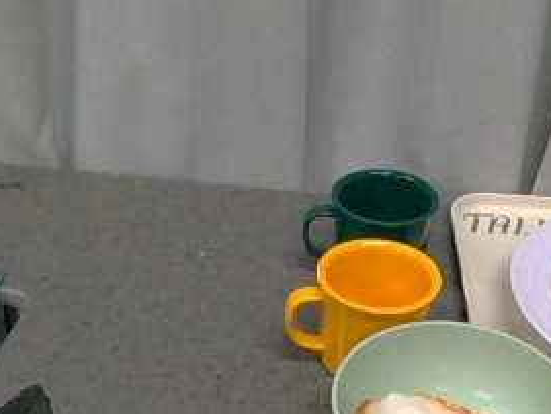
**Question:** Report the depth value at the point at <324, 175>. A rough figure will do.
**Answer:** About 29 inches

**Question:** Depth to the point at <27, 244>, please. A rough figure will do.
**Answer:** About 25 inches

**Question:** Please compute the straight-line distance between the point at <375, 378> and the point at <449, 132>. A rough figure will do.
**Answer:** About 11 inches

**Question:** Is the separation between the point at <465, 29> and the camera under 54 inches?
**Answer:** Yes

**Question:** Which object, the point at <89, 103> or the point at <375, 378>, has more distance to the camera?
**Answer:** The point at <89, 103>

